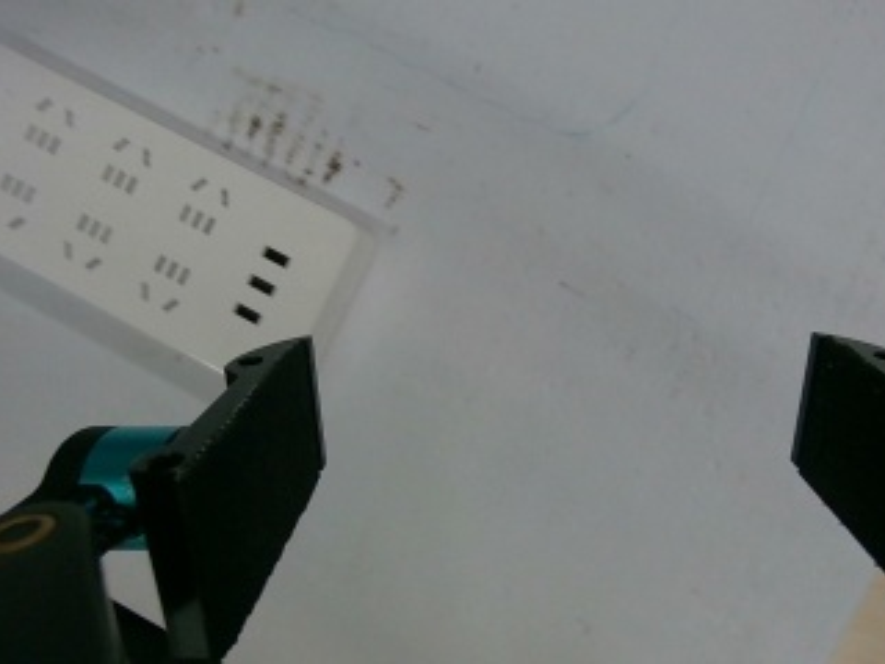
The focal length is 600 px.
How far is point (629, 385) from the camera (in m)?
0.28
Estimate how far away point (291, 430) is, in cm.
9.1
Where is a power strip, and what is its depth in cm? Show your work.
Position in the image: (164, 231)
Edges: (83, 300), (177, 128)
Apparent span = sqrt((177 - 83)^2 + (300 - 128)^2) = 196 px
Real span: about 8.8 cm
Depth = focal length * real span / apparent span = 600 * 8.8 / 196 = 26.9 cm
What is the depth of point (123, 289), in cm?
26.7
